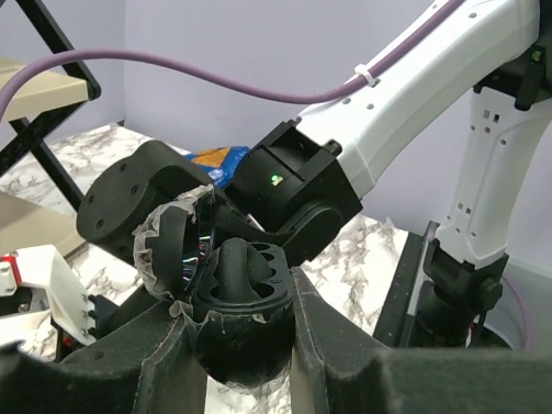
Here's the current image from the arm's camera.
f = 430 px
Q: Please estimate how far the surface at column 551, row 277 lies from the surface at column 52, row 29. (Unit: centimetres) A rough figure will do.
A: Straight line: 86 centimetres.
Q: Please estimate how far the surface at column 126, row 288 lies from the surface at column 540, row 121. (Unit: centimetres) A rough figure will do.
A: Straight line: 49 centimetres.
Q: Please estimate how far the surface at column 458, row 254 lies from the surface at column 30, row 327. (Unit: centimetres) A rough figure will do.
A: Straight line: 48 centimetres.
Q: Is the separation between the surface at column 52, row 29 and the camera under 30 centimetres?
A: nope
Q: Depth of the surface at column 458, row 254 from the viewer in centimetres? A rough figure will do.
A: Approximately 48 centimetres.
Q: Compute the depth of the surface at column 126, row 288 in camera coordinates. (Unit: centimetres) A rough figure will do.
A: 55 centimetres or so.
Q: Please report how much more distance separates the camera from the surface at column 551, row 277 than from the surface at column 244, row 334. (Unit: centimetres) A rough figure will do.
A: Depth difference is 67 centimetres.
